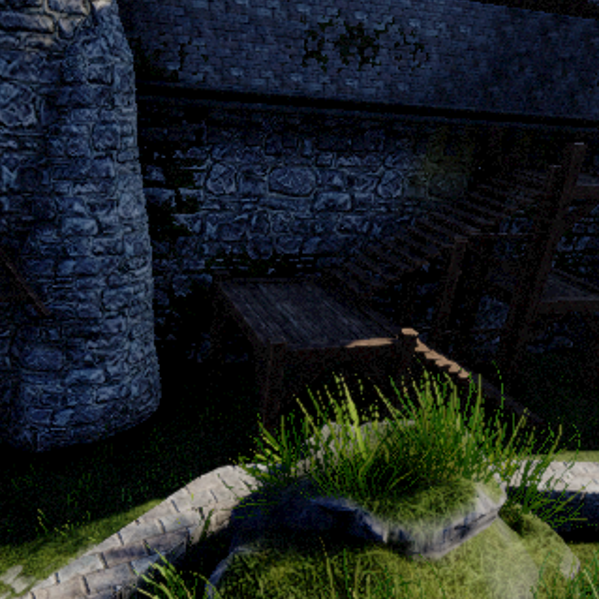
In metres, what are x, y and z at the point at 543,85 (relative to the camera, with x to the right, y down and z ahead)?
(6.71, -5.95, 17.64)

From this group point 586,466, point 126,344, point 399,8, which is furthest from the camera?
point 399,8

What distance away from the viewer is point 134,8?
505 inches

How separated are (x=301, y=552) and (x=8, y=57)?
33.9 ft

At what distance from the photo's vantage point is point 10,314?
40.2 feet

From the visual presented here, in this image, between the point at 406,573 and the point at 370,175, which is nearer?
the point at 406,573

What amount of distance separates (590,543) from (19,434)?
37.2 feet

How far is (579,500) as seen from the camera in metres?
6.41

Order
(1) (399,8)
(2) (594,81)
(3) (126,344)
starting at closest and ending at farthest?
(3) (126,344)
(1) (399,8)
(2) (594,81)

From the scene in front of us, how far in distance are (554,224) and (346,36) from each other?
22.6ft

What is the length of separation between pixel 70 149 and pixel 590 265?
58.6ft

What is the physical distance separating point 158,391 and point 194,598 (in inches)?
440

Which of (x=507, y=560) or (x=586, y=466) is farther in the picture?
(x=586, y=466)

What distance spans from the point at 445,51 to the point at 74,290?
11155mm

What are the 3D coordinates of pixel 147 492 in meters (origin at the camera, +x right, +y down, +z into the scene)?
(-3.09, 3.88, 11.71)

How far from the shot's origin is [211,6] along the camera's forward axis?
529 inches

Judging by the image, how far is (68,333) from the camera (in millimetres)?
12506

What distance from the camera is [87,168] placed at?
1169 cm

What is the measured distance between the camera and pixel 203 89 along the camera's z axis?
13959 millimetres

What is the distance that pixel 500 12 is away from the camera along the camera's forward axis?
16271mm

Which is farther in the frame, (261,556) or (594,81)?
(594,81)

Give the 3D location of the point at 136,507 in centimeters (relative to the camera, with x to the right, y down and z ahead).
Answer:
(-321, 405, 1131)

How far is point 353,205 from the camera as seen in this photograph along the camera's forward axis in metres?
17.3
